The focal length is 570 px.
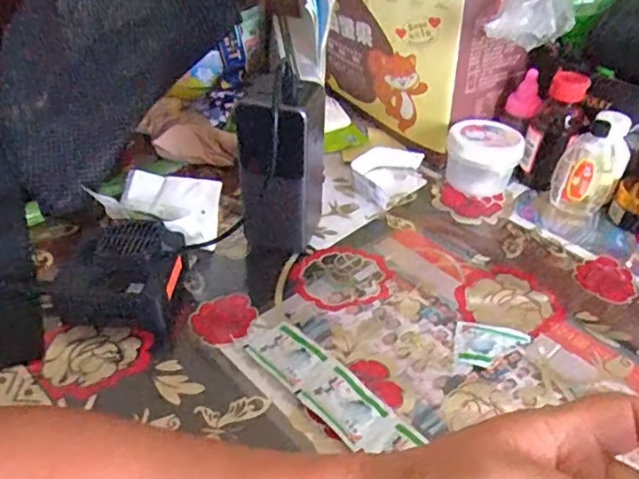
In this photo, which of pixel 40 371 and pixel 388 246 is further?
pixel 388 246

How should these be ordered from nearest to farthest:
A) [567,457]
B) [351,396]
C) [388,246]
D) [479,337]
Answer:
1. [567,457]
2. [351,396]
3. [479,337]
4. [388,246]

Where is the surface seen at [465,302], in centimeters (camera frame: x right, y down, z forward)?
(10.9, 4.7, 42.9)

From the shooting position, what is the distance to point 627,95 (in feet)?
1.651

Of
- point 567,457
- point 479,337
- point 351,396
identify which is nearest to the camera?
point 567,457

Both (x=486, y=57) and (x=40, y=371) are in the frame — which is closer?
(x=40, y=371)

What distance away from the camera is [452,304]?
16.81 inches

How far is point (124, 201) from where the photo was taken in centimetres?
48.7

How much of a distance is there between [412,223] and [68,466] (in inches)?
13.47

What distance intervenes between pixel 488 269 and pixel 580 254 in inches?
3.42

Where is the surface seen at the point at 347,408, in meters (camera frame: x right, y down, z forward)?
(0.017, 0.104, 0.352)

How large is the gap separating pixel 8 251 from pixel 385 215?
315 millimetres

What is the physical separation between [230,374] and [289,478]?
5.52 inches

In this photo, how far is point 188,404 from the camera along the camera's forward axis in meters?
0.357

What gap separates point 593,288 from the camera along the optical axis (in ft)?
1.463

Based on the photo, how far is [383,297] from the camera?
432mm

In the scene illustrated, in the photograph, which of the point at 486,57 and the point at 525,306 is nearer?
the point at 525,306

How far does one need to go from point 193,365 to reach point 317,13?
0.343 meters

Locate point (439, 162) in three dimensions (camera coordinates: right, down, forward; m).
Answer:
(0.118, -0.075, 0.564)

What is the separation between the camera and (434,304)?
16.81 inches

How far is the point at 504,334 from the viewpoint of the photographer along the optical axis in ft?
1.325

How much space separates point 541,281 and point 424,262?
9.1 cm

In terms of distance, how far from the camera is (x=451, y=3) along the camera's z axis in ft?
1.583
